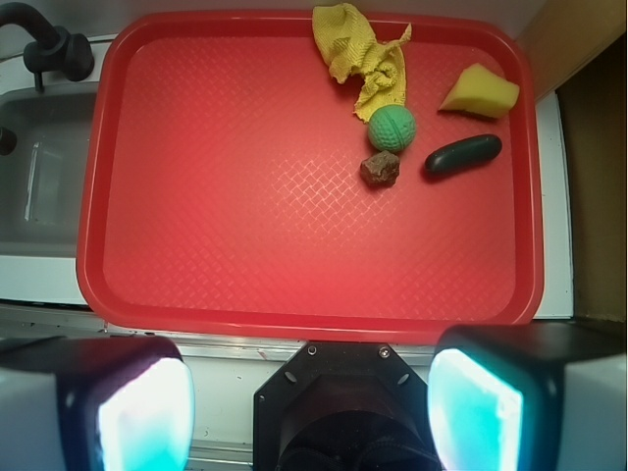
[request] What's the straight distance from the spot at (561, 262) over to the yellow cloth located at (361, 55)?
[reply] 267 millimetres
[request] need distance the spot at (309, 322) to the spot at (286, 53)
[reply] 257 millimetres
[request] What's the range from the camera to the spot at (268, 376)?
[reply] 287 millimetres
[request] Estimate how far from the lens the spot at (309, 322) is.
[reply] 276 millimetres
[request] Along the viewing direction, how far away is the spot at (286, 53)?
[reply] 312 millimetres
[request] How far off is the spot at (19, 78) from the spot at (384, 235)?
[reply] 427 millimetres
[request] If you stretched a string from the spot at (216, 216) straight to the spot at (268, 376), how long would it be?
[reply] 152 millimetres
[request] Depth to the yellow cloth located at (361, 55), please.
[reply] 280 millimetres
